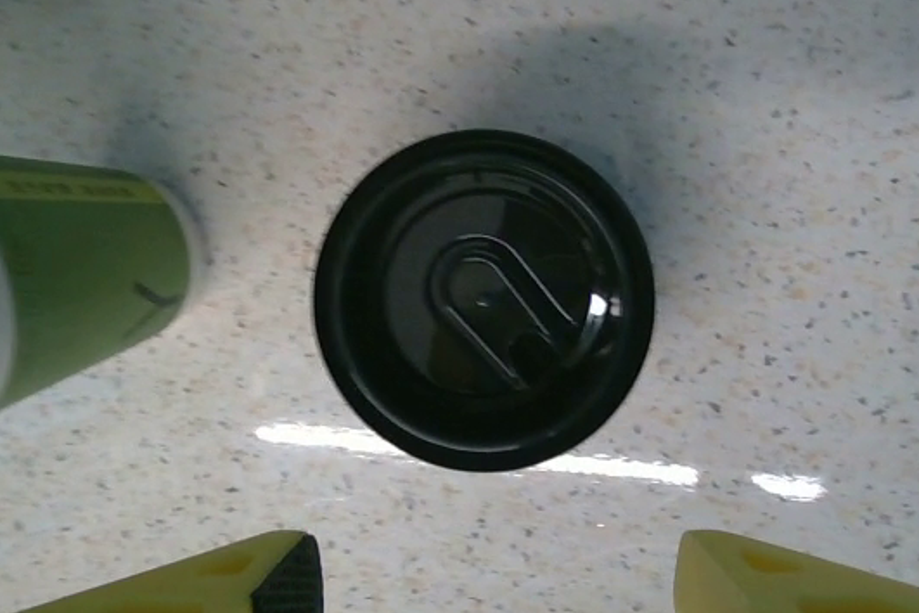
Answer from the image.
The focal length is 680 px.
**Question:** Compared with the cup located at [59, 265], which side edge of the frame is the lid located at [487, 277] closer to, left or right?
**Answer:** right

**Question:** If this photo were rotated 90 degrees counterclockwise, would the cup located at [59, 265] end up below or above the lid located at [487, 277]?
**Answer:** below

